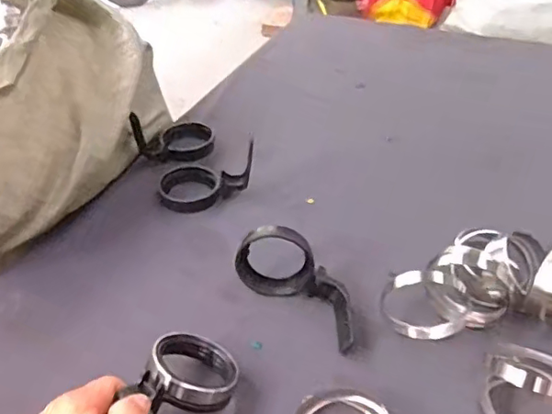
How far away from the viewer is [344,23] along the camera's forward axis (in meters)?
1.087

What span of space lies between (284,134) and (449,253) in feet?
1.060

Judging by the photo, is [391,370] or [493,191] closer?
[391,370]

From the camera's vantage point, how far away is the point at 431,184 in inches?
26.67

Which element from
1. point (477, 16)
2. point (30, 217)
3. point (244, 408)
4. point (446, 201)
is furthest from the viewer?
point (477, 16)

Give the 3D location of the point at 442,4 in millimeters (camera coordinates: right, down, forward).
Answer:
(629, -777, 2215)

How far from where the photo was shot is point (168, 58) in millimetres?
2022

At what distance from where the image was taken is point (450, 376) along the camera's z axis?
0.450 meters

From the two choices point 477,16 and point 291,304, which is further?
point 477,16

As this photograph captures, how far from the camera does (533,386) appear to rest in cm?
42.2

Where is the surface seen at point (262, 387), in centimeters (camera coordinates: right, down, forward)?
(-1.2, 14.7, 44.6)

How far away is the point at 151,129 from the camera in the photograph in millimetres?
716

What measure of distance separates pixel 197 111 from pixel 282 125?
127 mm

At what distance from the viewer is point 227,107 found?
80.1 centimetres

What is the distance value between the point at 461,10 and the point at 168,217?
1846 mm

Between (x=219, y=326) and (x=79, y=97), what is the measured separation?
0.292m

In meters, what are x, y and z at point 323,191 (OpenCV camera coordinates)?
(0.055, -0.018, 0.661)

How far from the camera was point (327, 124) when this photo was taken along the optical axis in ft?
2.589

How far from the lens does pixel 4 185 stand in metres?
0.498

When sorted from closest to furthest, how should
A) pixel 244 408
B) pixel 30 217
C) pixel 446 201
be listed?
1. pixel 244 408
2. pixel 30 217
3. pixel 446 201

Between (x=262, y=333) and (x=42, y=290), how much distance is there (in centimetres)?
21.8

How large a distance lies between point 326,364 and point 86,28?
0.502m

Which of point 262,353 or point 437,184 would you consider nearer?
point 262,353
